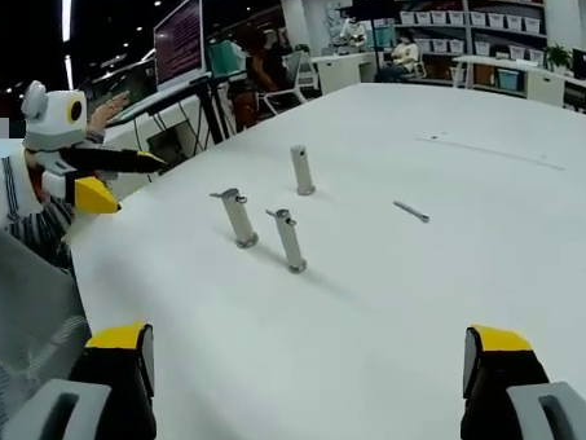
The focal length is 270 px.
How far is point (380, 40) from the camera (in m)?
3.280
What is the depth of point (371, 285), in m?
0.224
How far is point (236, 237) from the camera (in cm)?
32.2
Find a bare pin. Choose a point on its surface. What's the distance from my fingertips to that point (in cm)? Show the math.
Where the fingertips would meet: pixel (303, 334), depth ≈ 12.5 cm
Bare pin: pixel (303, 170), depth ≈ 35.4 cm
Ahead = object depth − fingertip depth = 35.4 − 12.5 = 22.9 cm
Right of the fingertips ≈ 0.7 cm
Down from the fingertips ≈ -11.2 cm
Total distance = √(ahead² + right² + down²) = √(22.9² + 0.7² + (-11.2)²) = 25.5 cm
